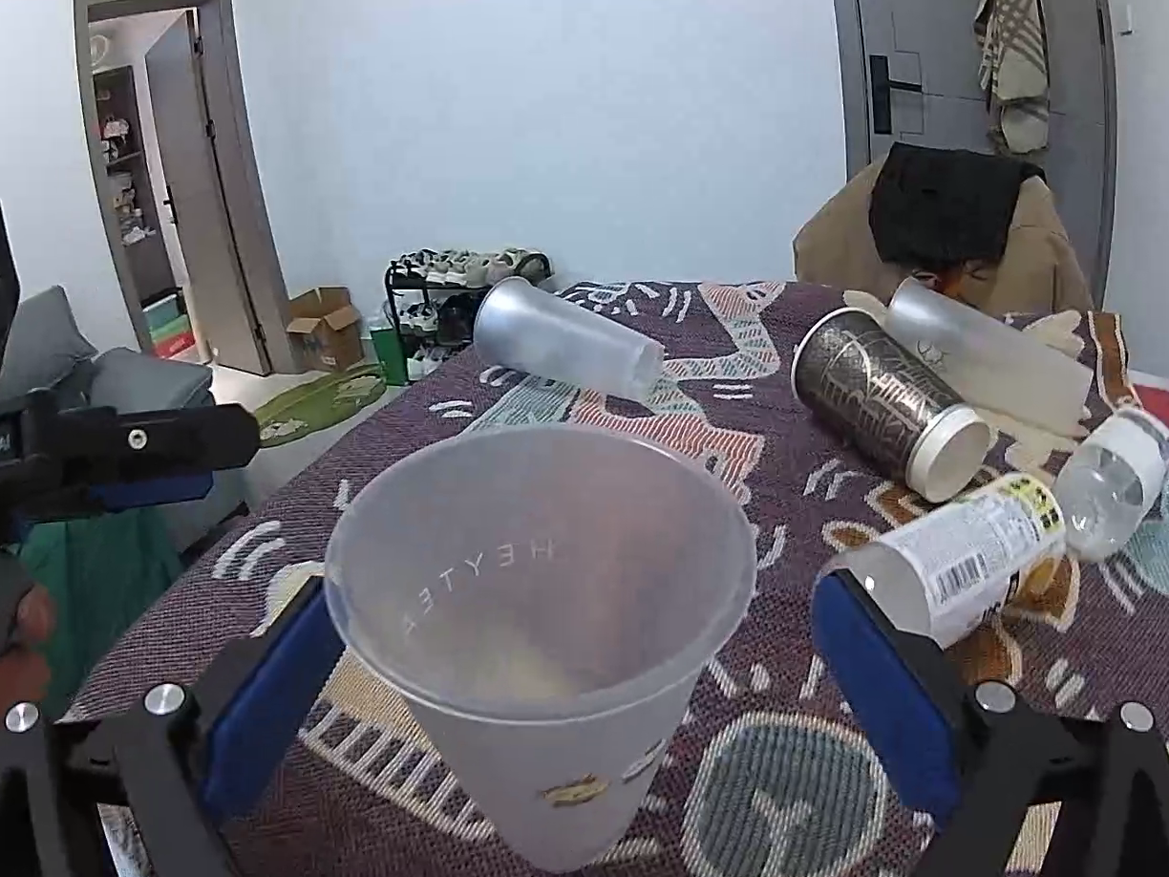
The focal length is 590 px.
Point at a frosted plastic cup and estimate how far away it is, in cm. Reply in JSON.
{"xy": [526, 328], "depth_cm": 50.7}
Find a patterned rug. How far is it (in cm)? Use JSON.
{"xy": [367, 849], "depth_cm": 17.9}
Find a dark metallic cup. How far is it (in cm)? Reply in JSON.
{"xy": [850, 371], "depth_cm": 35.9}
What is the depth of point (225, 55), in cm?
201.4
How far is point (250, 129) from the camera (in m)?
2.385
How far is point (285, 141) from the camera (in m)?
2.349
